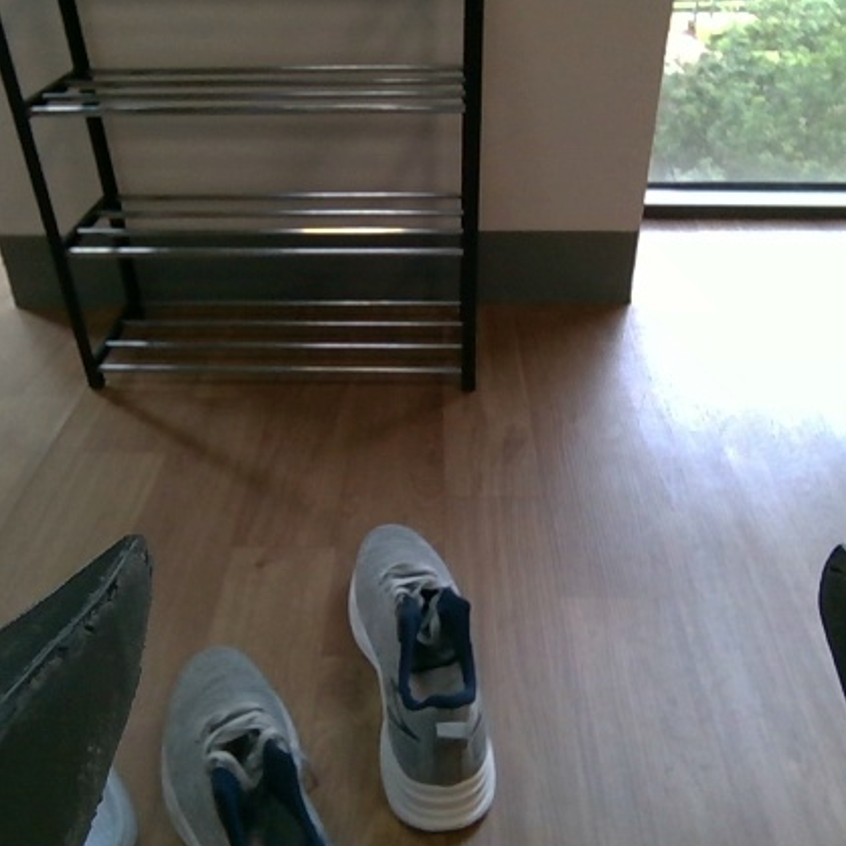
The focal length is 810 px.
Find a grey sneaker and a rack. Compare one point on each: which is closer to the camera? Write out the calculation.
Grey sneaker: at (409, 616), depth ≈ 60.5 cm
Rack: at (401, 332), depth ≈ 120.7 cm
Compare the depths: 60.5 < 120.7
Answer: grey sneaker
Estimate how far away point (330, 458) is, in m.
0.942
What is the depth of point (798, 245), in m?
1.481
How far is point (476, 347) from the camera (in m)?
1.157
